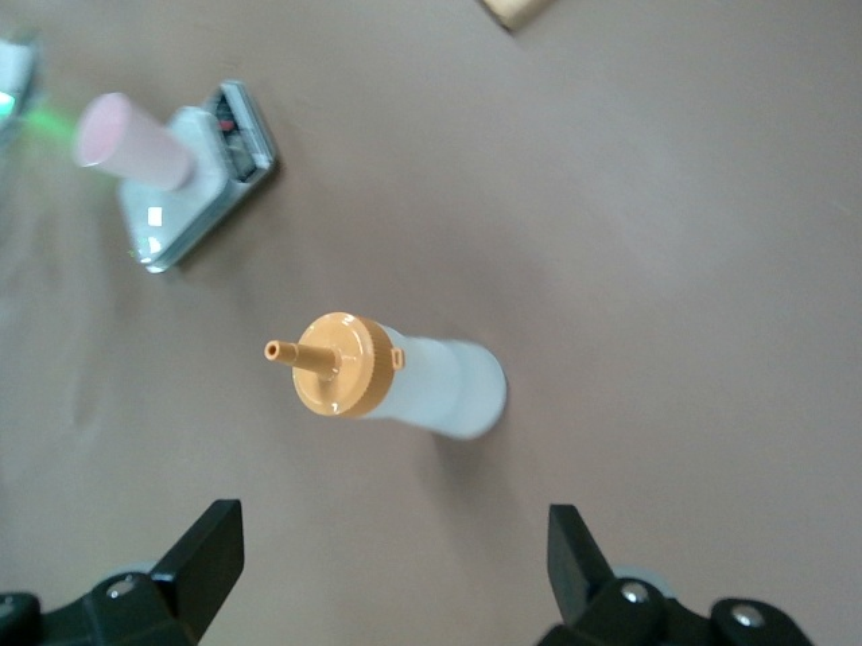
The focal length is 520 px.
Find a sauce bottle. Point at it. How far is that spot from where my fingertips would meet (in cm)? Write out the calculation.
Where the fingertips would meet: at (399, 514), depth ≈ 16.4 cm
Sauce bottle: at (404, 382), depth ≈ 26.4 cm
Ahead = object depth - fingertip depth = 26.4 - 16.4 = 10.0 cm
Right of the fingertips ≈ -0.4 cm
Down from the fingertips ≈ -3.1 cm
Total distance = √(ahead² + right² + down²) = √(10.0² + (-0.4)² + (-3.1)²) = 10.5 cm
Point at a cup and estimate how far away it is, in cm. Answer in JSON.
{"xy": [129, 139], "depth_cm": 49.0}
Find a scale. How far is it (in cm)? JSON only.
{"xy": [204, 187], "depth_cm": 54.5}
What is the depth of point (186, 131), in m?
0.581
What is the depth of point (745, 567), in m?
0.293
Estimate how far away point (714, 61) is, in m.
0.356
